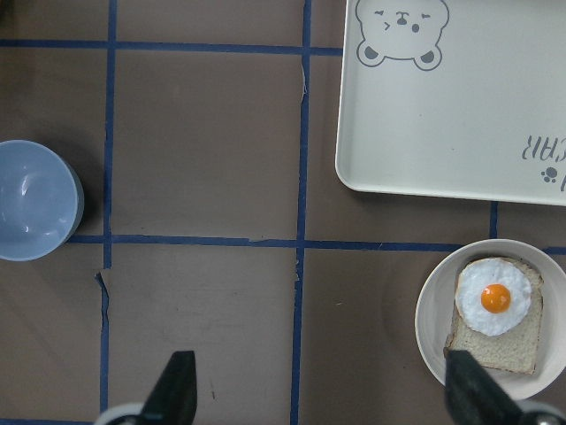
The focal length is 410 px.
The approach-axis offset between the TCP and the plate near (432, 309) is 334 millimeters.
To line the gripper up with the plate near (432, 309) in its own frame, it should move 169 millimeters right and 96 millimeters down.
